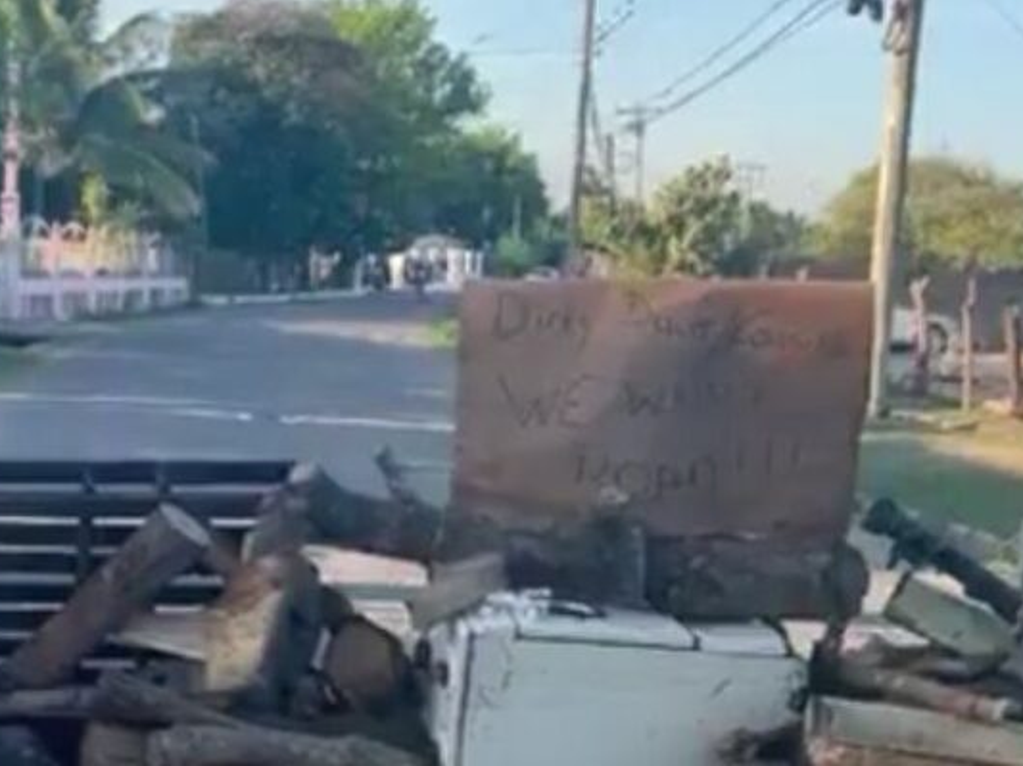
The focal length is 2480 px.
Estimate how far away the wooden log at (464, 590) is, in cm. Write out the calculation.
Edge pixels: (408, 607), (505, 565)
True size ≈ 27.7 cm
Size in pixels = √((505 - 408)² + (607 - 565)²) = 106 px
Distance from the camera = focal length × true size / size in pixels = 2480 × 27.7 / 106 = 648.1 cm
